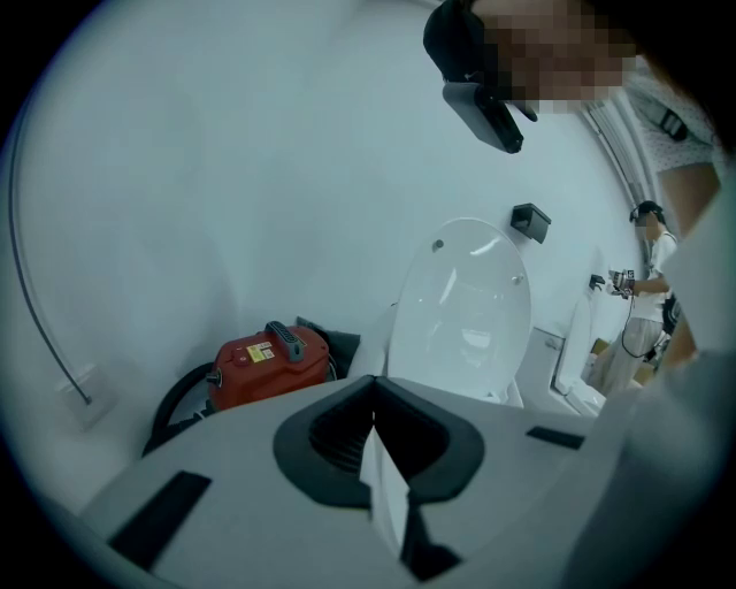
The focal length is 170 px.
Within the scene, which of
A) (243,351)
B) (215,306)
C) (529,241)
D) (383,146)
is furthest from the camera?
(529,241)

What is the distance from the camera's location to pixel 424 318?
303 mm

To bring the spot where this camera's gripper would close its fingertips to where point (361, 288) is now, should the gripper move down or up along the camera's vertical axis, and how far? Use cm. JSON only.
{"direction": "up", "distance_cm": 7.5}

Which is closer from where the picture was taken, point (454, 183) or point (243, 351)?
point (243, 351)

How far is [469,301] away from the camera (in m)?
0.33

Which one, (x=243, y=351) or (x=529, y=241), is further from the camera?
(x=529, y=241)

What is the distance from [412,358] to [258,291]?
0.63 m

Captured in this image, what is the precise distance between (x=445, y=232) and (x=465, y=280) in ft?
0.34

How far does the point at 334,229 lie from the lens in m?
0.60

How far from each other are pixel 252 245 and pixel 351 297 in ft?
1.43

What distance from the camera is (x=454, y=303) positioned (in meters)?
0.32

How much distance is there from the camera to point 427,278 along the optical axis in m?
0.30

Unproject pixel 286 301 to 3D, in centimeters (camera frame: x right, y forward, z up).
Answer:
(-32.7, 64.2, -3.2)

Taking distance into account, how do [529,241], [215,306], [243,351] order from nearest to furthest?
[243,351] → [215,306] → [529,241]

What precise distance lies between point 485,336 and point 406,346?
0.21m

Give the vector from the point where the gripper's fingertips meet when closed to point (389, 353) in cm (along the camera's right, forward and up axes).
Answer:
(2.4, 17.5, -4.8)

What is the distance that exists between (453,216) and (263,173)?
754 millimetres

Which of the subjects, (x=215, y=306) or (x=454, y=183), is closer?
(x=215, y=306)

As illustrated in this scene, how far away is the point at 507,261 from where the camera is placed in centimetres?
34.8

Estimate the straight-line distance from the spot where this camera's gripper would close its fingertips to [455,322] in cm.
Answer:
27.1

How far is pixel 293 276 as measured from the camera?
2.045ft

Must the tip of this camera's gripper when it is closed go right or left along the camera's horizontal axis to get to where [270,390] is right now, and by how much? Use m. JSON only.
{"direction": "left", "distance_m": 0.204}

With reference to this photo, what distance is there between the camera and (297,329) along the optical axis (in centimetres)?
47.5

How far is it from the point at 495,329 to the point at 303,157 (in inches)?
32.30

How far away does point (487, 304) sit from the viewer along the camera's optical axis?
1.133 ft

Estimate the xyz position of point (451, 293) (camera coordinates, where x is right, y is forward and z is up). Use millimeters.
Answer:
(158, 321, 0)

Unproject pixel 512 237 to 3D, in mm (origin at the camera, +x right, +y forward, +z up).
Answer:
(659, 657, 262)
